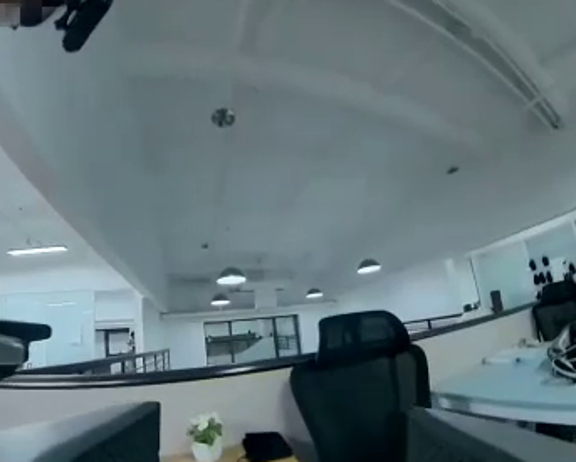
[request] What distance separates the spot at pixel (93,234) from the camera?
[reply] 202.3 centimeters
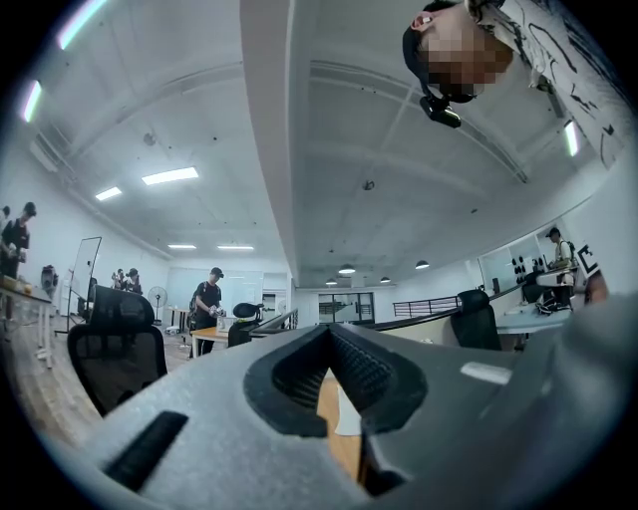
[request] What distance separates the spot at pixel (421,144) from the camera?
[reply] 205.0 centimeters
